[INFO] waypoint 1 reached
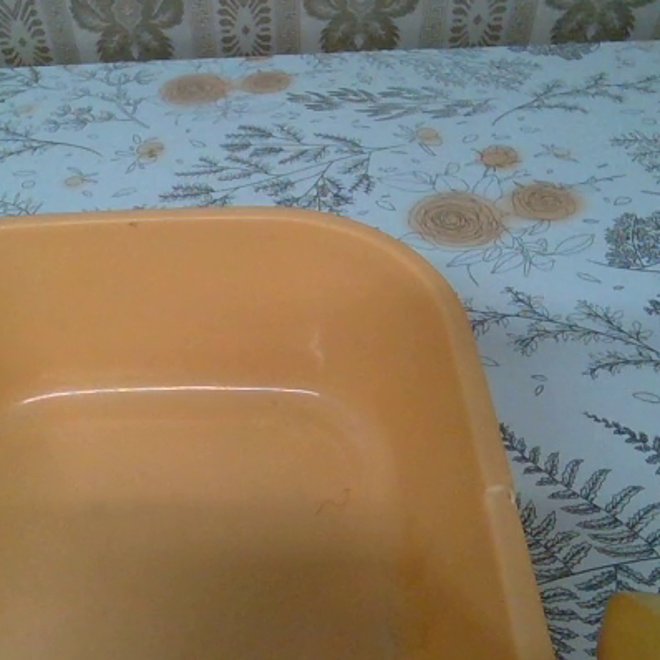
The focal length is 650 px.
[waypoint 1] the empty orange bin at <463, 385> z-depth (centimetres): 13.3
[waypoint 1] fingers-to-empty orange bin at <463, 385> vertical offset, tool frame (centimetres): up by 1.5
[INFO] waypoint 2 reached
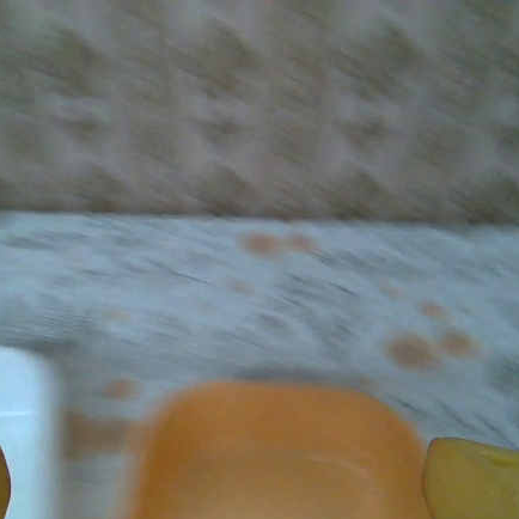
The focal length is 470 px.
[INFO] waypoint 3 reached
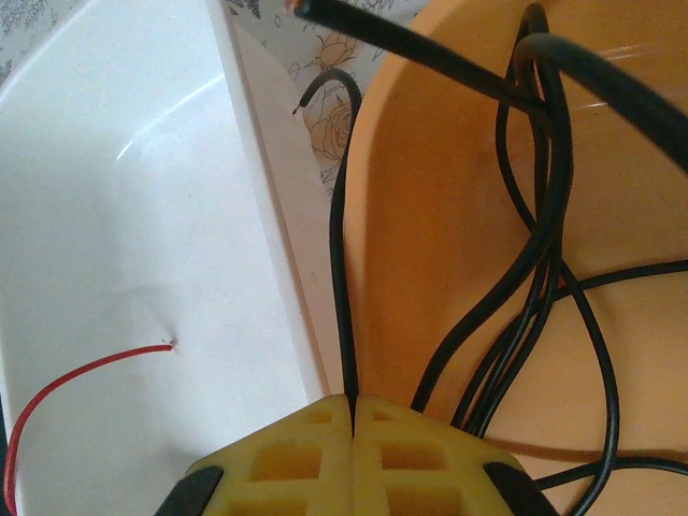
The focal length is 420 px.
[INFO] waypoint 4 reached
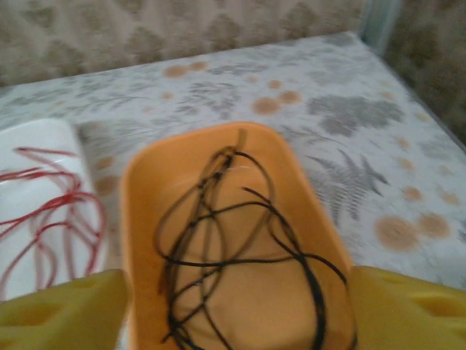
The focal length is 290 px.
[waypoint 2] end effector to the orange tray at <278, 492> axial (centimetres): 14.5
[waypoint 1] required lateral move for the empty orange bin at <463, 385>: right
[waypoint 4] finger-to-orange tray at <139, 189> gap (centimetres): 21.9
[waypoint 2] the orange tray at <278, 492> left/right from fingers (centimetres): right by 4.3
